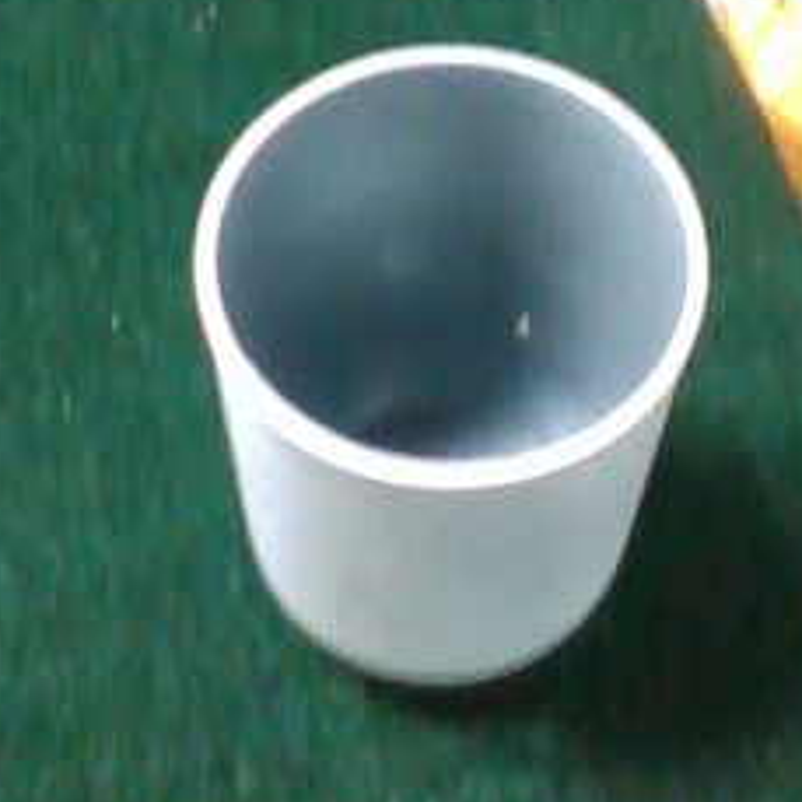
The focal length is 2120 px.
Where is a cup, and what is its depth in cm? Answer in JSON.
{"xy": [450, 267], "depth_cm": 36.3}
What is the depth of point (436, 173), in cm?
34.1
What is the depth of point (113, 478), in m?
0.394
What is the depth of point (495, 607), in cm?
32.9
